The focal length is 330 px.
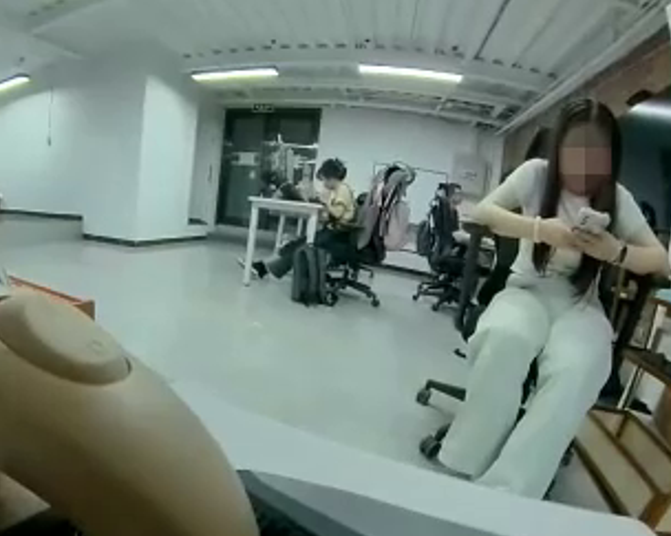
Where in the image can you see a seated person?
[548, 309]

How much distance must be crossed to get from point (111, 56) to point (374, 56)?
3.11 m

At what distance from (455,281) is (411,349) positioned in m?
1.64

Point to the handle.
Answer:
(80, 442)

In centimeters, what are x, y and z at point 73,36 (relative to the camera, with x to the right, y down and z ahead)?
(-244.7, -266.5, 253.6)

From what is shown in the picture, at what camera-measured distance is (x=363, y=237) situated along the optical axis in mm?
2876

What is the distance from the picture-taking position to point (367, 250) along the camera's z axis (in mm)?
2950

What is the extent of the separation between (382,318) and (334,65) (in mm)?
3028

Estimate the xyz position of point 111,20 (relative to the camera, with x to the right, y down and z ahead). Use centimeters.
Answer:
(-192.5, -262.1, 252.2)

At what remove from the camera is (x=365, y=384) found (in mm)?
1539

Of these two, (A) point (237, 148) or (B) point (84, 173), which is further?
(A) point (237, 148)

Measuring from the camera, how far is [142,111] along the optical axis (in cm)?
345.0

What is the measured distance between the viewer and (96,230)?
3522 mm

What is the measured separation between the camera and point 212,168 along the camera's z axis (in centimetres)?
454.3

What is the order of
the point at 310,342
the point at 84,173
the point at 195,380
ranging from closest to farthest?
1. the point at 195,380
2. the point at 310,342
3. the point at 84,173

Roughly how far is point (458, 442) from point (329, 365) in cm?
80.8

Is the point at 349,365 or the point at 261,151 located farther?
the point at 261,151

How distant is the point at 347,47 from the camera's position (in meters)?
3.70

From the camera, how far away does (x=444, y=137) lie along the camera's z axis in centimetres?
476.1
